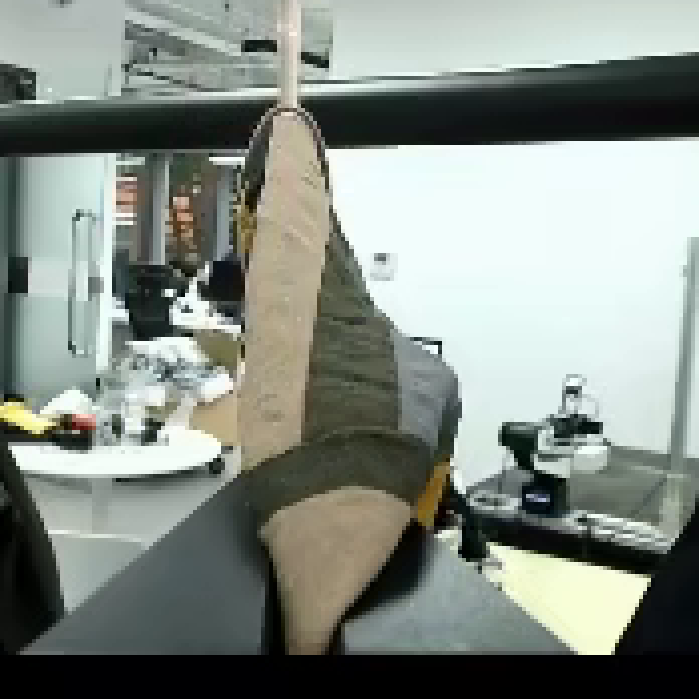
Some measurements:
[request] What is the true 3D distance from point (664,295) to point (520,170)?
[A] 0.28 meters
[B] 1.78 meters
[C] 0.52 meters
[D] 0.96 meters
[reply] D
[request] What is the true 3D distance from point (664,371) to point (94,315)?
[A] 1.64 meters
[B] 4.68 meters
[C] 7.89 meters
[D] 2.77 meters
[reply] D
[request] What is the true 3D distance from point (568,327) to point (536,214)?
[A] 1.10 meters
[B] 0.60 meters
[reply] B
